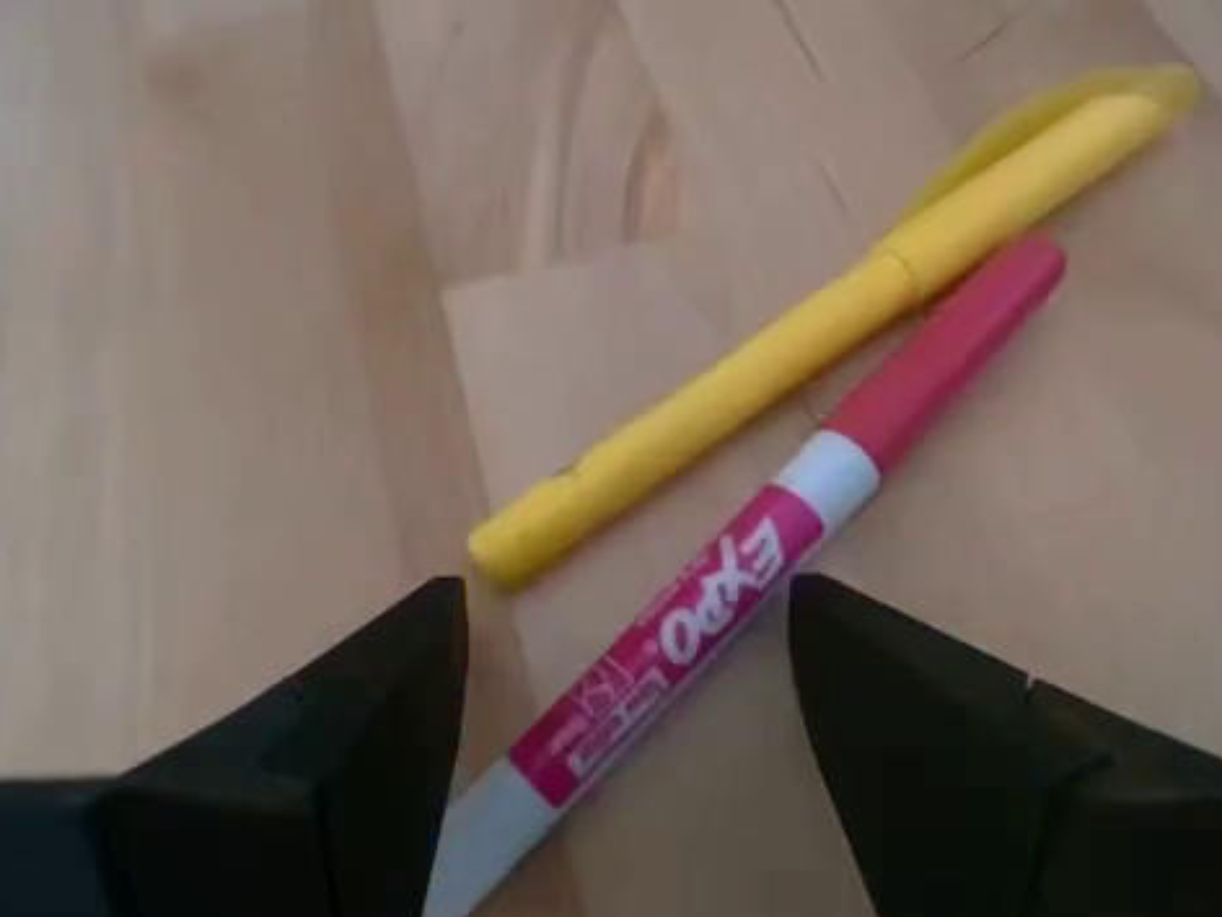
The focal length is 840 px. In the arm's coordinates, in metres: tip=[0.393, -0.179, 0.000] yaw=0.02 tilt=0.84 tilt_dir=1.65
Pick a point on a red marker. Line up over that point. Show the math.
Red marker: pixel (702, 612)
Going straight down, the gripper lands at: (636, 619)
Error right in the picture ≈ 0.008 m
Error up in the picture ≈ 0.000 m
Picture right, in the arm's axes = (cos(yaw), sin(yaw)) = (cos(0.02), sin(0.02)) = (1.000, 0.020)
Picture up, in the arm's axes = (-sin(yaw), cos(yaw)) = (-0.020, 1.000)
Move = error right × picture right + error up × picture up = 0.008 × (1.000, 0.020) + 0.000 × (-0.020, 1.000) = (0.008, 0.000) m
Target = tip + move = (0.393, -0.179) + (0.008, 0.000) = (0.401, -0.179) m
Length of the move = √(0.008² + 0.000²) = 0.008 m
Lined up before moving (within 0.02 m)? 0.008 < 0.02, so yes
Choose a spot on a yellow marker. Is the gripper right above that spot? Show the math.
Yellow marker: pixel (837, 309)
Going straight down, the gripper lands at: (636, 619)
Error right in the picture ≈ 0.032 m
Error up in the picture ≈ 0.045 m
Picture right, in the arm's axes = (cos(yaw), sin(yaw)) = (cos(0.02), sin(0.02)) = (1.000, 0.020)
Picture up, in the arm's axes = (-sin(yaw), cos(yaw)) = (-0.020, 1.000)
Move = error right × picture right + error up × picture up = 0.032 × (1.000, 0.020) + 0.045 × (-0.020, 1.000) = (0.031, 0.046) m
Target = tip + move = (0.393, -0.179) + (0.031, 0.046) = (0.424, -0.133) m
Length of the move = √(0.031² + 0.046²) = 0.055 m
Lined up (within 0.02 m)? 0.055 ≥ 0.02, so no
